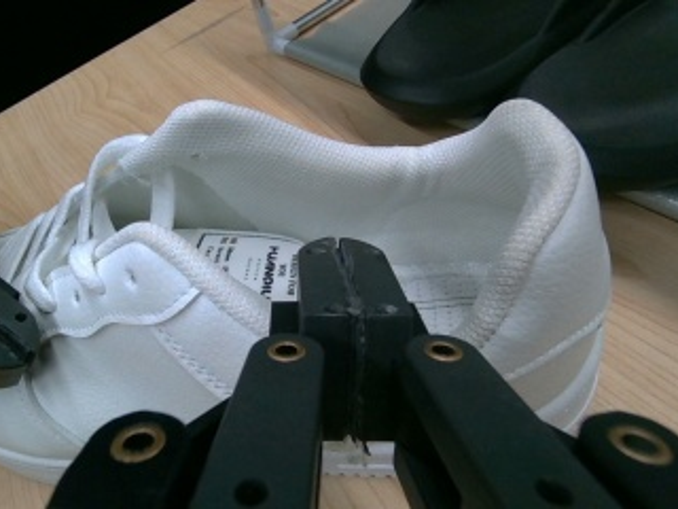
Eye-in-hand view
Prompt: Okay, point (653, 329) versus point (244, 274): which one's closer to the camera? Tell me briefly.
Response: That would be point (244, 274).

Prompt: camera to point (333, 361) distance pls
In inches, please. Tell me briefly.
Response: Its depth is about 3.2 inches.

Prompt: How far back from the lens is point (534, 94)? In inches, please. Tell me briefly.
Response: Maybe 8.1 inches.

